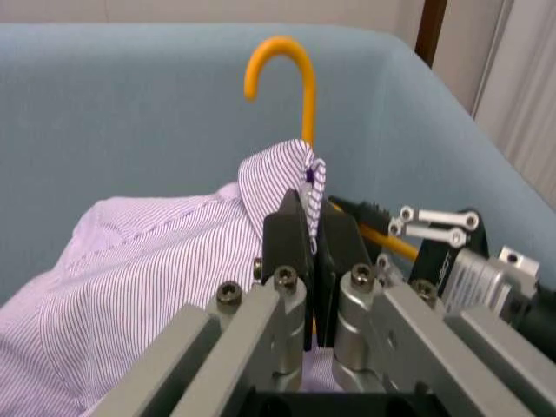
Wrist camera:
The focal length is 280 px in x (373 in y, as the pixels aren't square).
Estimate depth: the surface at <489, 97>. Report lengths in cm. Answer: 86.6 centimetres
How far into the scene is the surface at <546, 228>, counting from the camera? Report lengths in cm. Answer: 32.8 centimetres
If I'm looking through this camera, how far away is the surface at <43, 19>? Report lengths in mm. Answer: 506 millimetres
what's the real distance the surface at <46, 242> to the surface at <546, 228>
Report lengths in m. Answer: 0.776 metres
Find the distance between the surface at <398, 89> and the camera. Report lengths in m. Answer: 0.603 metres
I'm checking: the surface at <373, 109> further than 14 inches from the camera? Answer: Yes
